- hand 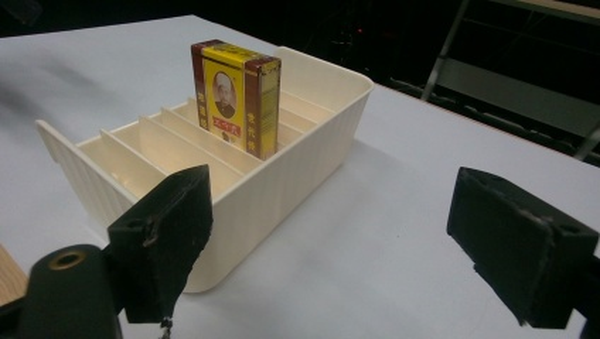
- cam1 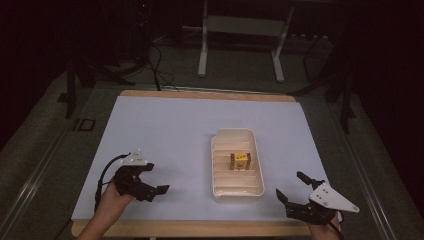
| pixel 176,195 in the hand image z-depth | 2.9 inches |
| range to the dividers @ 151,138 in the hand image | 10.0 inches |
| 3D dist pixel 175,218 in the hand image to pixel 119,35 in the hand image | 23.7 inches |
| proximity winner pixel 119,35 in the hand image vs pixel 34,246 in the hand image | pixel 34,246 in the hand image |
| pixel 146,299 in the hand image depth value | 2.6 inches |
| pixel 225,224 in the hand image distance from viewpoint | 6.3 inches |
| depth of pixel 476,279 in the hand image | 9.6 inches |
